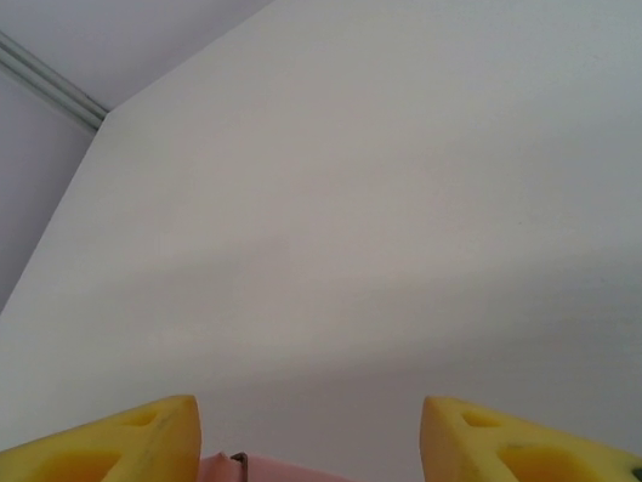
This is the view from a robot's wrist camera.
**Estimate, in the real 3D scene, the distance from the surface at <543, 346> to the surface at <13, 152>.**
about 75.3 cm

**Is the surface at <543, 346> more than 28 cm from where the picture was taken? (yes/no)**
no

**how about the surface at <476, 135>, is it farther than 10 cm from the camera
(yes/no)**
yes

**Depth estimate for the surface at <27, 274>, please.**
about 57.2 cm

**Give the depth of the surface at <482, 241> relative to the camera.**
about 19.4 cm

